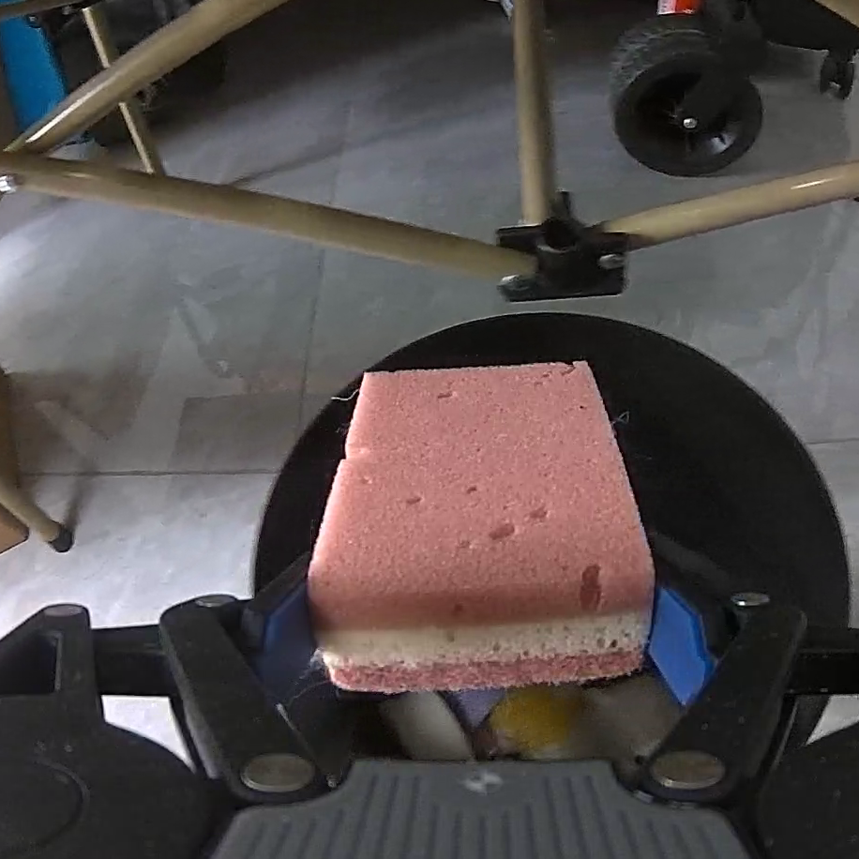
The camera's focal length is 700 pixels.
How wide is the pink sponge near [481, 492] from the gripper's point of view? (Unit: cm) 6.7 cm
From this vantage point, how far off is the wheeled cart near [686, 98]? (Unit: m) 0.671 m
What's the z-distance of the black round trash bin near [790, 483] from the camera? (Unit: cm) 26.5 cm
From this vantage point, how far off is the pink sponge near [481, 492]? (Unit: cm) 15.2 cm
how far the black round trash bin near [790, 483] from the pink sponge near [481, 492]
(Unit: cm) 16.9 cm
